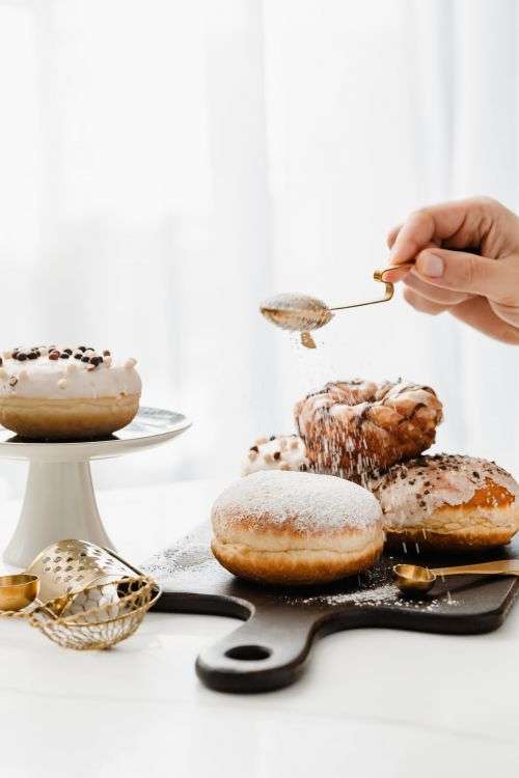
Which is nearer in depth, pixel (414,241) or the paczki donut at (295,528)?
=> the paczki donut at (295,528)
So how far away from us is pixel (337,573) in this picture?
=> 81.2cm
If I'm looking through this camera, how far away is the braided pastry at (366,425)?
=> 91.1cm
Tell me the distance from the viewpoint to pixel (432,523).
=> 87.7cm
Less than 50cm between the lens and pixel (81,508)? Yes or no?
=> no
